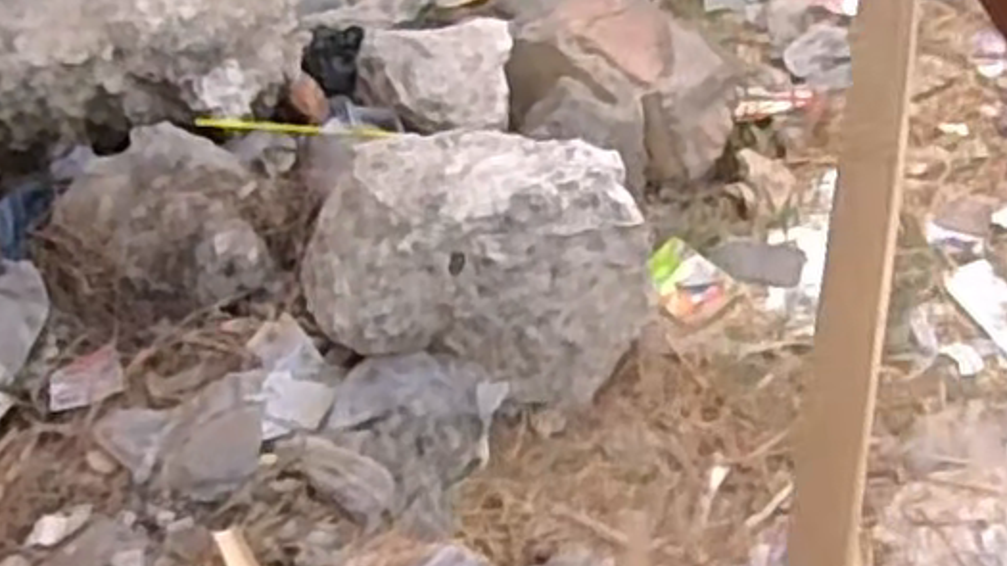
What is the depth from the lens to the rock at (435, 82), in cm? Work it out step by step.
Edges: (357, 81), (509, 81)
Actual size across the line of sight ≈ 18.5 cm
Size in pixels = 509 - 357 = 152 px
Focal length ≈ 1290 px
Depth = focal length × actual size / size in pixels = 1290 × 18.5 / 152 = 157.0 cm
